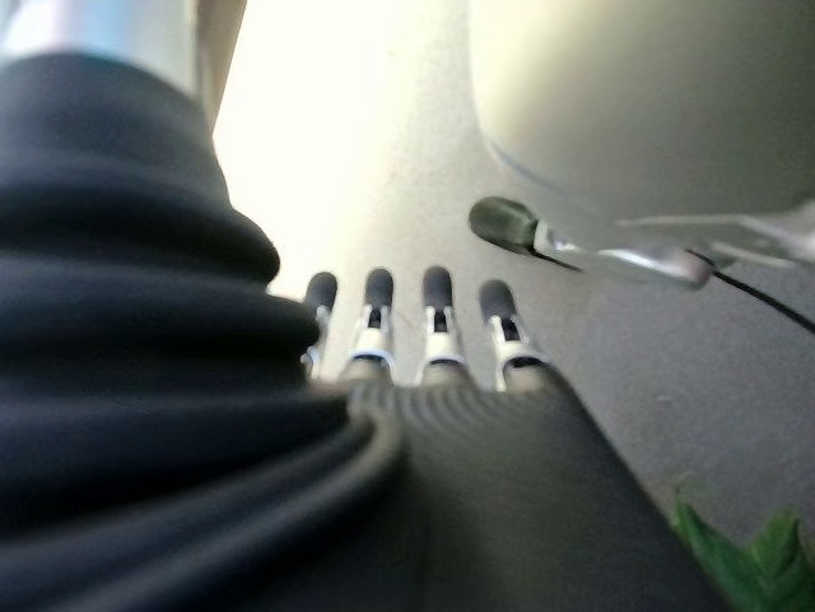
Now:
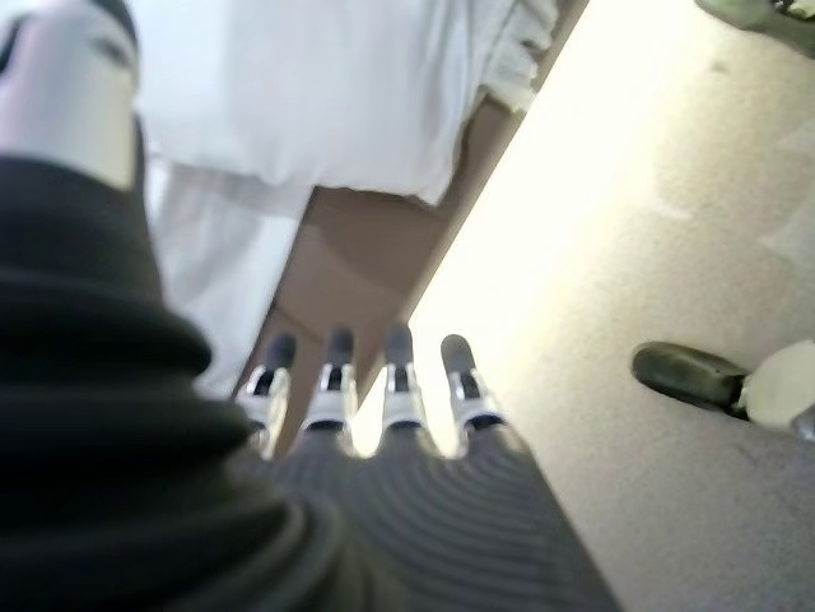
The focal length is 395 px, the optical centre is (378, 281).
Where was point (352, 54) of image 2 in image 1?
out of view
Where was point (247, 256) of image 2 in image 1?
out of view
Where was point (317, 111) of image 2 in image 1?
out of view
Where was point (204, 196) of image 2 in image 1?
out of view
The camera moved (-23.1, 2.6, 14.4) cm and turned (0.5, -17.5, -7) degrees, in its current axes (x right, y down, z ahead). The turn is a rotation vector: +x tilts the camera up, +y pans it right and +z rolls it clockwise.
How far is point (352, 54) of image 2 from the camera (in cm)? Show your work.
Match in image 1: out of view, so can't triangulate
Depth ≈ 29.7 cm
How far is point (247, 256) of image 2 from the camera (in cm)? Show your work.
Match in image 1: out of view, so can't triangulate
Depth ≈ 45.7 cm
